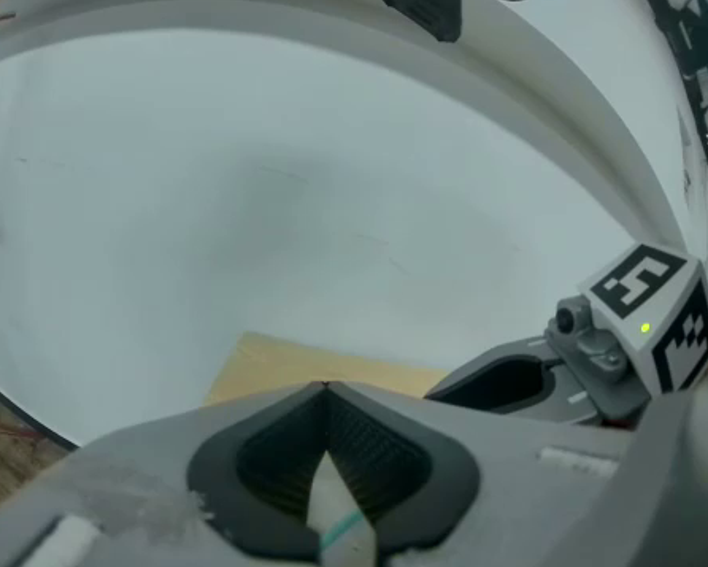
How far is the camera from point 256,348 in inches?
15.86

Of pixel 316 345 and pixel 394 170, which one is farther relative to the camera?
pixel 316 345

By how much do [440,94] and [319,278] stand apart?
0.465m

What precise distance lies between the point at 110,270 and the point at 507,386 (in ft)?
2.177

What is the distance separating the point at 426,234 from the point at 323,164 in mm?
247

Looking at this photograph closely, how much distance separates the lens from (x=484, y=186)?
1.598 ft

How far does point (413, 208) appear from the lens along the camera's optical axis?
0.460 m

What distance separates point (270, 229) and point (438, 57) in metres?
0.527

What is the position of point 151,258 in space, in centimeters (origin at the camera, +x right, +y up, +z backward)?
(-39.2, 4.1, -36.6)

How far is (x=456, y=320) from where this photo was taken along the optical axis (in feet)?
1.821

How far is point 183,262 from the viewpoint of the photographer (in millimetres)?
384

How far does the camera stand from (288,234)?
41.7 centimetres

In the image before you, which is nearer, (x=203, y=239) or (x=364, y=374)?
(x=203, y=239)

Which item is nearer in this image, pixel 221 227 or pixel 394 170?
pixel 221 227

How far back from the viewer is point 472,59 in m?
0.405

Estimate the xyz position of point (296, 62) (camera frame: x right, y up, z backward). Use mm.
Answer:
(-95, 415, -332)

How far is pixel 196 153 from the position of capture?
33.6cm

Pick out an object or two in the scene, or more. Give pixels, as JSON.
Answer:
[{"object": "cup", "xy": [342, 553]}]
